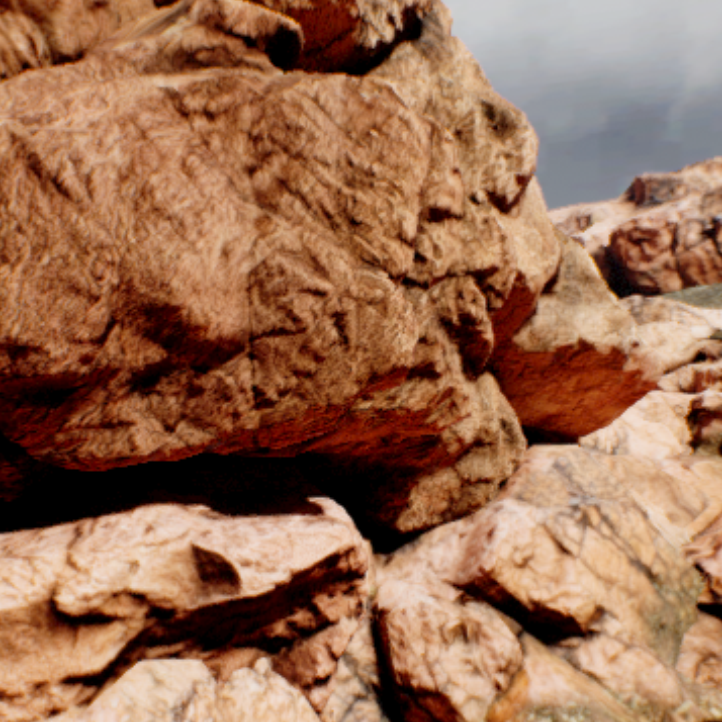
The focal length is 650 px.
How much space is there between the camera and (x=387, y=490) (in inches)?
800

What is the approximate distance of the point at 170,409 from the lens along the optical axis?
1291cm

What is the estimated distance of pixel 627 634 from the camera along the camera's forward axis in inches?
672

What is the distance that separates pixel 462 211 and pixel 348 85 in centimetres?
398

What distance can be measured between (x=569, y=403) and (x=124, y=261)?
16.2 m

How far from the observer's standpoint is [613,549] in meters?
18.8

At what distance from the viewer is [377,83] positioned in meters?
14.9

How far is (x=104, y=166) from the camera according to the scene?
1179 centimetres

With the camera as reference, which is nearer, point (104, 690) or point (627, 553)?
point (104, 690)

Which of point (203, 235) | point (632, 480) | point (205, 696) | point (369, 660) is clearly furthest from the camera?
point (632, 480)

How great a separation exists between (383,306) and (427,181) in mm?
3649

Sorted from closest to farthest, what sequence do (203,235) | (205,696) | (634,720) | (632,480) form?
(203,235), (205,696), (634,720), (632,480)

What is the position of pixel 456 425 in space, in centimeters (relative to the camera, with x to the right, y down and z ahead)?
(292, 205, 1973)

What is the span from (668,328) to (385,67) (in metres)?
30.5

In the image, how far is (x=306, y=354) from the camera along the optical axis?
43.1 ft

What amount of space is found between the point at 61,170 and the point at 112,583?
7.43 m

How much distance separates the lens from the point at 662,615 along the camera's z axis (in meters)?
18.8

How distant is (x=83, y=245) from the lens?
11356 mm

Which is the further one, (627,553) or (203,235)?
(627,553)

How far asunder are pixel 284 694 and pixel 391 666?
11.1 ft

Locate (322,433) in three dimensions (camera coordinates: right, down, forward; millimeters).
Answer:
(-849, 1660, 14220)

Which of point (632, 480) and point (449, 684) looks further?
point (632, 480)

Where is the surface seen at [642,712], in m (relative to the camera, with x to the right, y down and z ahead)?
(7.14, 8.97, 15.71)
